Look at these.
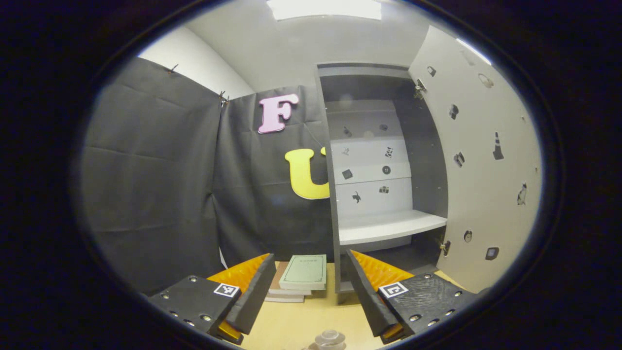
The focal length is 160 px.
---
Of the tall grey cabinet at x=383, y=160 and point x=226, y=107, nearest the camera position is the tall grey cabinet at x=383, y=160.
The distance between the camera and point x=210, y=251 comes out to 68 centimeters.
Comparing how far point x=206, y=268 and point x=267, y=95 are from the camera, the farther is point x=267, y=95.
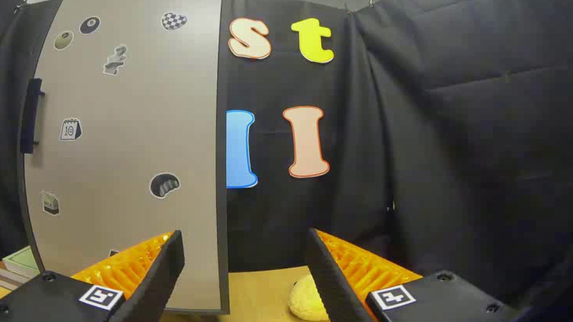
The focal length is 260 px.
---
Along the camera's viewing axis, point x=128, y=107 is 31 centimeters out.
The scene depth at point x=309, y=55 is 98 centimeters.
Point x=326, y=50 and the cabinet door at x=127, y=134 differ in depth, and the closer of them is the cabinet door at x=127, y=134.
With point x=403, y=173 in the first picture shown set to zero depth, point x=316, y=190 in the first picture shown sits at 21 centimeters.
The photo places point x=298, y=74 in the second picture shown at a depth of 96 centimeters.
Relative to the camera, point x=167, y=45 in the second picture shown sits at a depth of 33 centimeters.
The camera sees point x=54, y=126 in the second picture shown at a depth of 26 centimeters.
